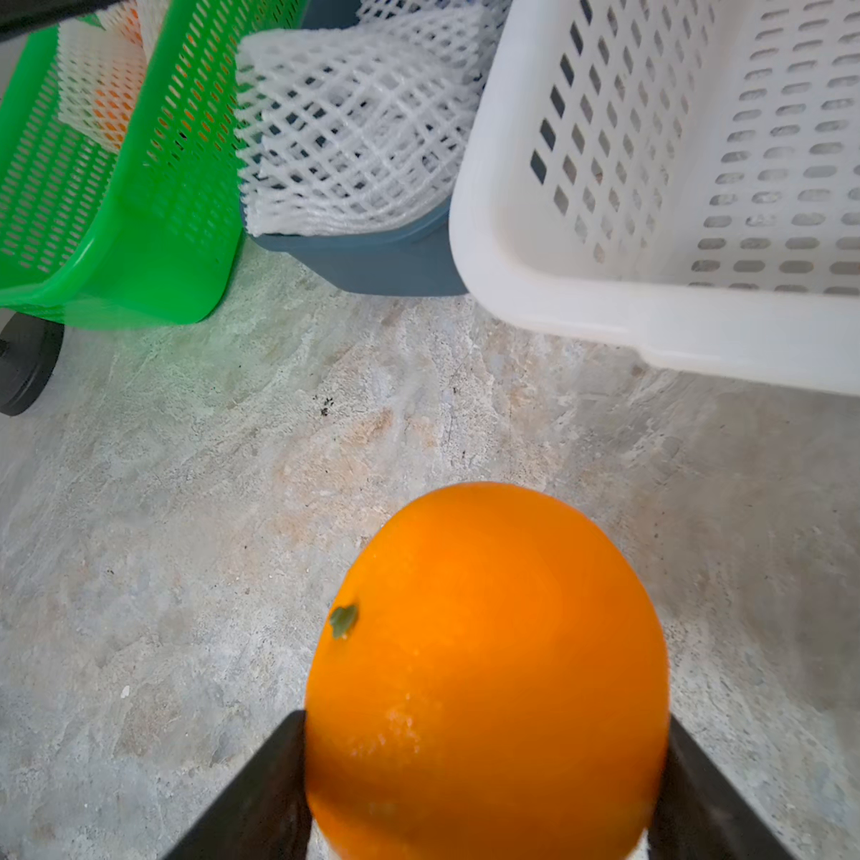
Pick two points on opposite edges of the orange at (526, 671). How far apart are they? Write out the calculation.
Real span ≈ 6.0 cm
Opposite edges: (310, 671), (667, 671)
Span in pixels = 667 - 310 = 357 px
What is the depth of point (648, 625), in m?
0.081
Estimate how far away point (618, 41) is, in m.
0.170
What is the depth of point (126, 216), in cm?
28.6
